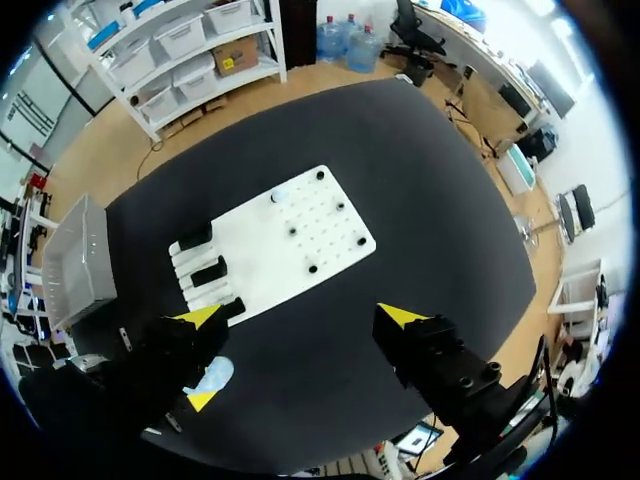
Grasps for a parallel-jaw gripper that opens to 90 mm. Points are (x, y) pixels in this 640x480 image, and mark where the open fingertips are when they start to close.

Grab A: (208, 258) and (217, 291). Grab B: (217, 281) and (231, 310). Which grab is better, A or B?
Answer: A

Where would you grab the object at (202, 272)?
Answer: [[209, 260], [219, 286]]

